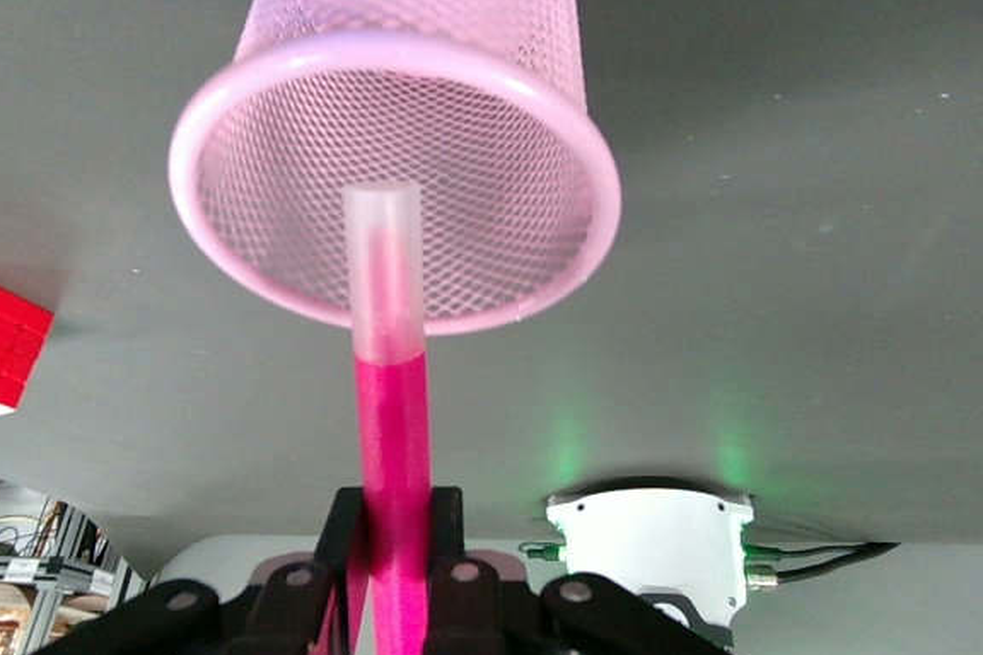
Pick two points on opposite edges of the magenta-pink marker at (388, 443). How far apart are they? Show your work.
Actual size ≈ 1.5 cm
Edge pixels: (360, 446), (429, 441)
Apparent size = √((429 − 360)² + (446 − 441)²) = 69 px
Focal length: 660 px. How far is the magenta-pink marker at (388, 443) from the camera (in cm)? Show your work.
Distance from the camera = focal length × actual size / apparent size = 660 × 1.5 / 69 = 14.3 cm
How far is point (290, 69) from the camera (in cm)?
10.2
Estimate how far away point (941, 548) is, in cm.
73.6
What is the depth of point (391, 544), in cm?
14.4
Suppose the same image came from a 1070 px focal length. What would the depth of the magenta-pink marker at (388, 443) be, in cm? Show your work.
Distance from the camera = focal length × actual size / apparent size = 1070 × 1.5 / 69 = 23.3 cm
